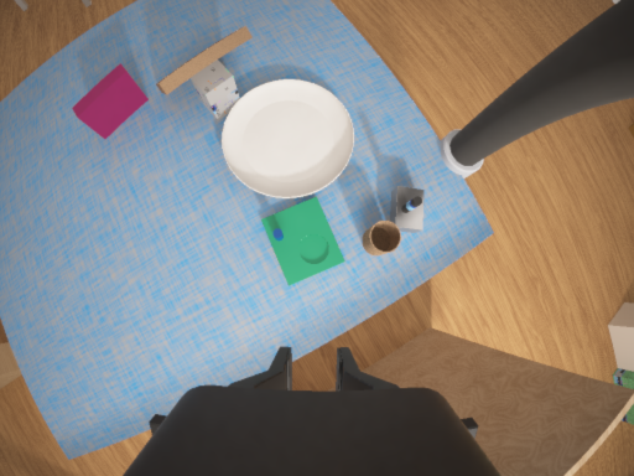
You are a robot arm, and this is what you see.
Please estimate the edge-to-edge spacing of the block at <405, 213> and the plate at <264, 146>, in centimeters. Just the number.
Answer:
9.0
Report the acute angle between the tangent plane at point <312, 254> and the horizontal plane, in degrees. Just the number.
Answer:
1
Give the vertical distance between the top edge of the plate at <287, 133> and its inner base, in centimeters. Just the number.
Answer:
2.3
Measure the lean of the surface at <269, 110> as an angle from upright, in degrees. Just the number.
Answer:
89
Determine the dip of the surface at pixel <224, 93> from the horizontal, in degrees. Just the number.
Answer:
90
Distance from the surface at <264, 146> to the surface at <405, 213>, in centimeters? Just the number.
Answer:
26.7
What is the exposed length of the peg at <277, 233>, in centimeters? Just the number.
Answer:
3.6
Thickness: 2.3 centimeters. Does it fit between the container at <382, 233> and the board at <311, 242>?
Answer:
yes
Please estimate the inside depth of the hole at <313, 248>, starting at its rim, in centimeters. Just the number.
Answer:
0.5
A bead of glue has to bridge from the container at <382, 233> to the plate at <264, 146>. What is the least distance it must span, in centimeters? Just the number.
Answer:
9.7
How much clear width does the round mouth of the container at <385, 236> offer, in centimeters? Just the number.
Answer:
4.6
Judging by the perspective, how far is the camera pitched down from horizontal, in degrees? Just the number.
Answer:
82
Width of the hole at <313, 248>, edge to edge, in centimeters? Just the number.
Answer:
4.9
